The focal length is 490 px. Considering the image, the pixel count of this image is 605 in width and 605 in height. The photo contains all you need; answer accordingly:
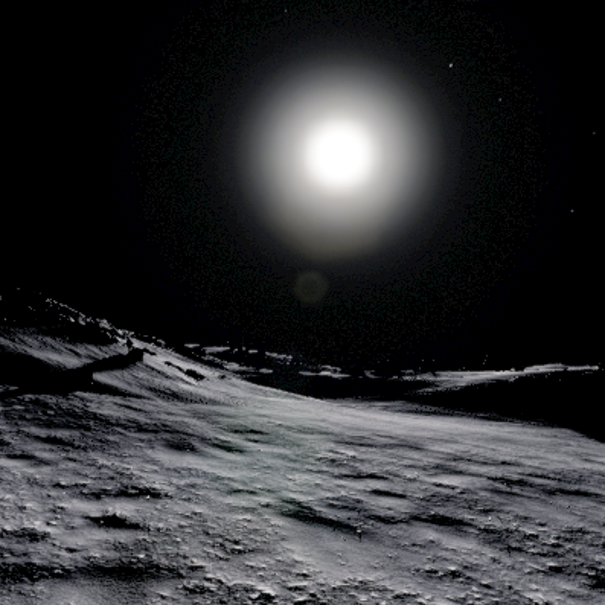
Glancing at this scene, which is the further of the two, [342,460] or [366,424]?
[366,424]

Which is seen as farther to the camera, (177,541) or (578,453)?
(578,453)

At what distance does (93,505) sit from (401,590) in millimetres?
3595

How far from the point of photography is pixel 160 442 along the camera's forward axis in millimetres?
9433

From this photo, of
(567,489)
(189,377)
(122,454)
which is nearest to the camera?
(122,454)

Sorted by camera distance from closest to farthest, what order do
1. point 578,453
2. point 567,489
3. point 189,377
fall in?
point 567,489 → point 578,453 → point 189,377

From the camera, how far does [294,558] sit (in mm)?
4753

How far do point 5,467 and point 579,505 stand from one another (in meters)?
8.96

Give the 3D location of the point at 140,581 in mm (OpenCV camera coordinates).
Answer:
(-1358, 2387, 3973)

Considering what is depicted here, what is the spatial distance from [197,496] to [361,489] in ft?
8.69

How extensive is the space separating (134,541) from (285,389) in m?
23.9

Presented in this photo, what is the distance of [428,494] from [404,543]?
7.65ft

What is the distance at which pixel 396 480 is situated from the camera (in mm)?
8351

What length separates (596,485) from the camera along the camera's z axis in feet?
31.4

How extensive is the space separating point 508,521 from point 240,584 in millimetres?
4359

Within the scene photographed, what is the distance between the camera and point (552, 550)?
5786 mm

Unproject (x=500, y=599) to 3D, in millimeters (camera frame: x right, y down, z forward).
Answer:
(1837, 2804, 4383)

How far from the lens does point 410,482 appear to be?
8.33 metres

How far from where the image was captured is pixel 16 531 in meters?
4.66

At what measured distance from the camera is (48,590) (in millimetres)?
3676

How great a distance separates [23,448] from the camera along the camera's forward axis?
7.87 meters

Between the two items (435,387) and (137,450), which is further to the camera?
(435,387)

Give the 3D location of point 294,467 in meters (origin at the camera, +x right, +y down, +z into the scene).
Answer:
(-0.14, 3.08, 8.68)
